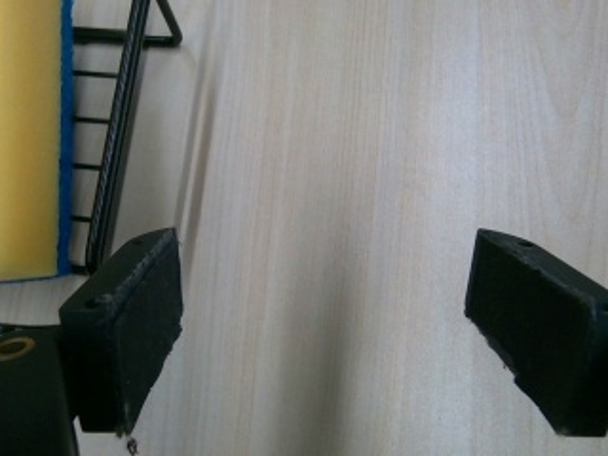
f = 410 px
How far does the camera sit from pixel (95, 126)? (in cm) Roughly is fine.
18 cm
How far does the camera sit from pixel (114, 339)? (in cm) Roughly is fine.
7 cm
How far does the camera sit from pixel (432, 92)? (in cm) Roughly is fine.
18 cm
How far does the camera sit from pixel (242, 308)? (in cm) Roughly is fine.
16 cm
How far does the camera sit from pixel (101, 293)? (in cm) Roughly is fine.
7 cm
